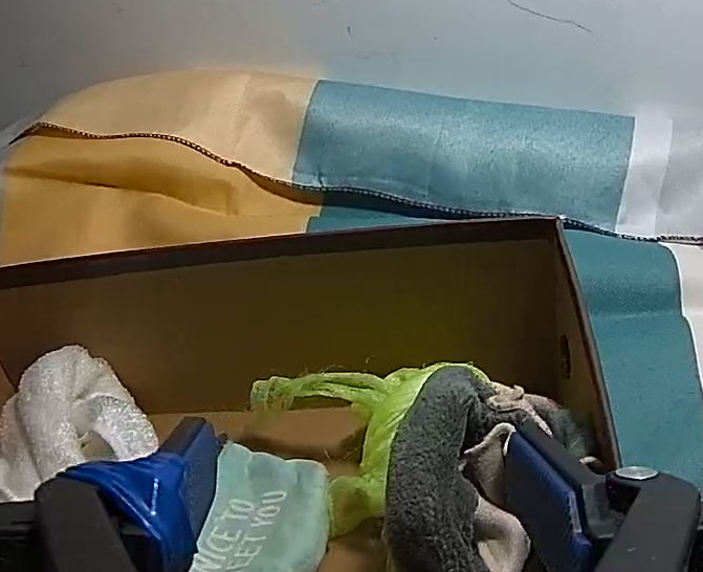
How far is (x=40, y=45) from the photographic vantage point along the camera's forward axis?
2.030 ft

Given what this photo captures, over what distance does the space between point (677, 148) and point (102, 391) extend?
16.09 inches

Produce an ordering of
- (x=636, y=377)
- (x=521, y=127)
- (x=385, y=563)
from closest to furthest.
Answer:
(x=385, y=563) → (x=636, y=377) → (x=521, y=127)

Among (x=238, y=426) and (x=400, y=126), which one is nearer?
(x=238, y=426)

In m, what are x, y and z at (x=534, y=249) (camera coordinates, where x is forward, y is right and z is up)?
(0.357, 0.085, 0.017)

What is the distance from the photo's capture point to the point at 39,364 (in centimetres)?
38.4

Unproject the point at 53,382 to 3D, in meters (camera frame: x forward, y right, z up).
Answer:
(0.376, -0.151, -0.050)

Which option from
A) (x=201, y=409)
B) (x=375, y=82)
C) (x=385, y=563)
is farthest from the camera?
(x=375, y=82)

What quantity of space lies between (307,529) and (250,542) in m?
0.027

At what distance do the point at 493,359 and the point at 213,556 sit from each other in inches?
6.74

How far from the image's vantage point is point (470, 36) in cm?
53.9

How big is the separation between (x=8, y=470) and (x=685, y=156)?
473mm

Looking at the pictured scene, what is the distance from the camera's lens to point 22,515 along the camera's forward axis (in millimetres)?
89

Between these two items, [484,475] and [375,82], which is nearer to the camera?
[484,475]

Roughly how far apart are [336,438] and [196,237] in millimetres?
200

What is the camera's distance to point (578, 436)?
27.0 centimetres

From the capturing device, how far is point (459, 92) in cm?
56.6

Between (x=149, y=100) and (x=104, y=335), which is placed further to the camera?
(x=149, y=100)

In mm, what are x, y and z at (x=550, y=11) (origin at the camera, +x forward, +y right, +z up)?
(515, 140, 193)

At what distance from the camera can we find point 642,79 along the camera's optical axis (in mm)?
526

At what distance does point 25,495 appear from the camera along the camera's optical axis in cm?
34.9

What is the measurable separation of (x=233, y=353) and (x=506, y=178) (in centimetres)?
23.0

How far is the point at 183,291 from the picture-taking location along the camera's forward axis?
388 millimetres
